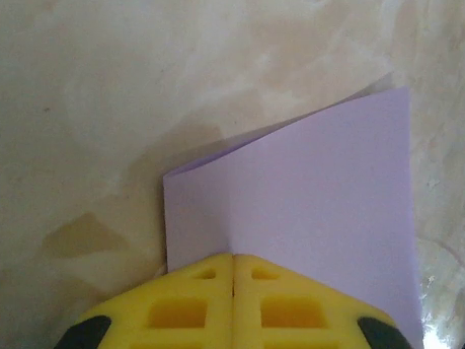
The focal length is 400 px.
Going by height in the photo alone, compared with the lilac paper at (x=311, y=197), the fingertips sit lower.
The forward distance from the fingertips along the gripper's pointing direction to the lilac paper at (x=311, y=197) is 2.2cm.
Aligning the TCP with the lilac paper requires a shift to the right.
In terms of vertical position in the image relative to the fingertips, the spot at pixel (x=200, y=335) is further down.
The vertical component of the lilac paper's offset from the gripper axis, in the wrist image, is 0.7cm up.
